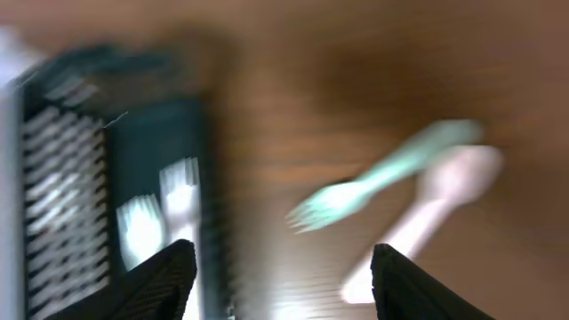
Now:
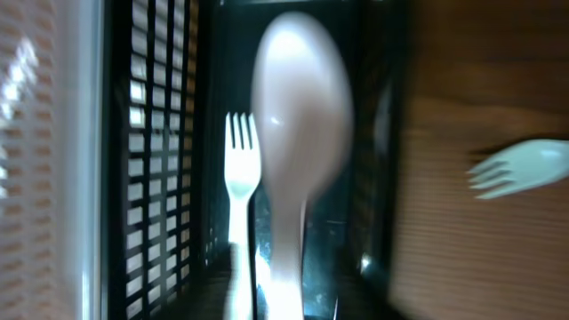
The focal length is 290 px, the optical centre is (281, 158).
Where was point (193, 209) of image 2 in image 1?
[109, 277]
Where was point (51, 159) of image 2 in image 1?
out of view
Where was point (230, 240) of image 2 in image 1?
hidden
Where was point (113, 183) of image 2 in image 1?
[27, 270]
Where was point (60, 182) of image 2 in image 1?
out of view
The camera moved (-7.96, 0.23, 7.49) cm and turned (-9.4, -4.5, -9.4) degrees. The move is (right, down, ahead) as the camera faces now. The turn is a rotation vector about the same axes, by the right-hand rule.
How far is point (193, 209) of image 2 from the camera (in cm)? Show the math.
Match in image 1: (109, 277)
Lens distortion: small
Corrected for the turn = (109, 277) rotated by (9.4, 4.5, 9.4) degrees = (133, 196)
Disparity in x = 133 - 193 = -60 px
Pixels from centre = 133 - 281 = -148 px
Depth = (focal length × move right - pixels from centre × move ahead) / disparity = (290 × (-7.96) - (-148) × 7.49) / (-60) = (-2308.4 - (-1108.52)) / (-60) = -1199.88 / (-60) = 20.0 cm
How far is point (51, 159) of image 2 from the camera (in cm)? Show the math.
Match in image 1: out of view, so can't triangulate
Depth by eye ≈ 23.6 cm
